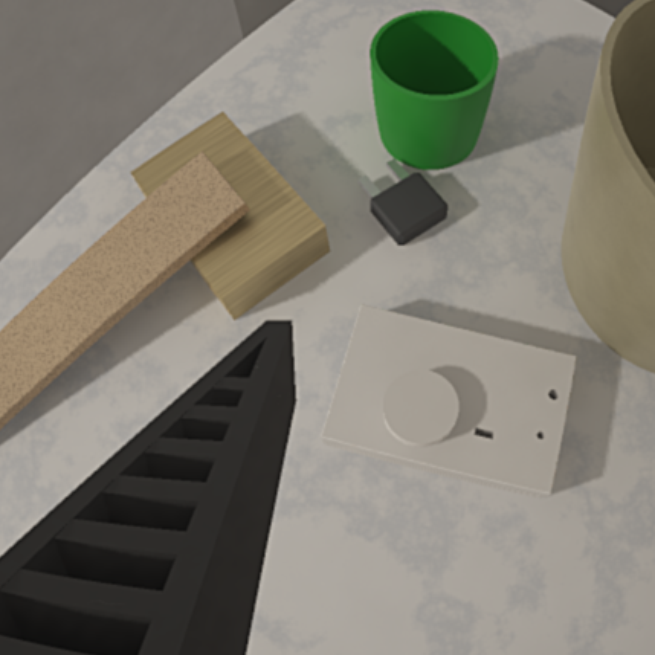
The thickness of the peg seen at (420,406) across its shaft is 3.8 centimeters.
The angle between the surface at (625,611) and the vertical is 90°.
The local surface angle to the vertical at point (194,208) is 81°.
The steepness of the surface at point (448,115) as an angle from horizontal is 89°.
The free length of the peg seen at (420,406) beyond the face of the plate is 1.0 centimeters.
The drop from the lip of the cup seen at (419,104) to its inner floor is 7.3 centimeters.
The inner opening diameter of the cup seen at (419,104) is 7.0 centimeters.
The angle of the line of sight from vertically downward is 21°.
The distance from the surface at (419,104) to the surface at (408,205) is 6.4 centimeters.
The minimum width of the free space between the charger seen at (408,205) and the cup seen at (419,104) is 0.4 centimeters.
